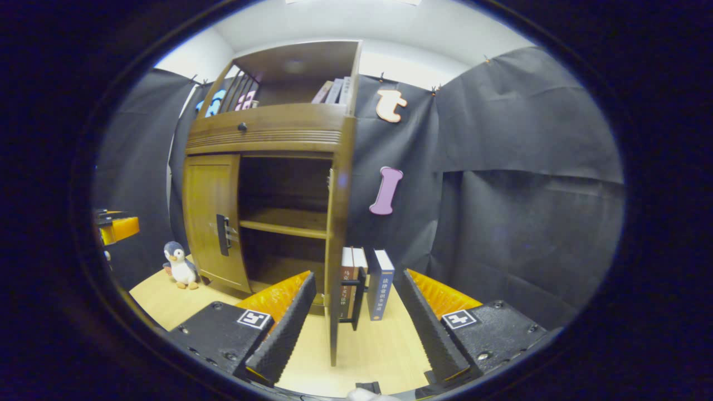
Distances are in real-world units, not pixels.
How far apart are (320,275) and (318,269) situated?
0.166 ft

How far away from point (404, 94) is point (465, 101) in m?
0.448

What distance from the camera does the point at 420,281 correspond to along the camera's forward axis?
120 mm

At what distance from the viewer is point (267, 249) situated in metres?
0.819

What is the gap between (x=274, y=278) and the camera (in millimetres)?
611

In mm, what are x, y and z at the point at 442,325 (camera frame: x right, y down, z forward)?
(43, 70, 63)

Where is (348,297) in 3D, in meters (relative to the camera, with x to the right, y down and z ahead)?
(-0.032, 0.343, 0.508)

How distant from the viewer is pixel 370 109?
942 millimetres

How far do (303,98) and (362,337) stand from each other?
1.192 meters

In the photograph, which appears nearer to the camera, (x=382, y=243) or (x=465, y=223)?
(x=465, y=223)

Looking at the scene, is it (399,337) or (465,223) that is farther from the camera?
(465,223)

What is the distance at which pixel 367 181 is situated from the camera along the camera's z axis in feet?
3.314

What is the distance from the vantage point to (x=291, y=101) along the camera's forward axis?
2.370 ft

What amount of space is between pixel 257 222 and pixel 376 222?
0.730 meters

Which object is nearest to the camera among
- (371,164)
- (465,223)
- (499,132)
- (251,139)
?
(251,139)

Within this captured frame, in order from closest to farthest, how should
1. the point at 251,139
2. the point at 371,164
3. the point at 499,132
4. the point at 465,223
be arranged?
the point at 251,139 → the point at 499,132 → the point at 465,223 → the point at 371,164

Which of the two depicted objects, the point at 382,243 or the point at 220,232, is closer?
the point at 220,232

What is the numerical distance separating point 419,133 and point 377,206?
0.592 meters

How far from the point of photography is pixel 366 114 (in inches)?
37.04

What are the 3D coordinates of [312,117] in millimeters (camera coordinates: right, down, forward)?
(-115, -249, 389)

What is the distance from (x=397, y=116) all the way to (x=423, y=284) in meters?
1.113

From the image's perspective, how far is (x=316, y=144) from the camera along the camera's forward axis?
399 mm

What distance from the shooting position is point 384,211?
3.484ft
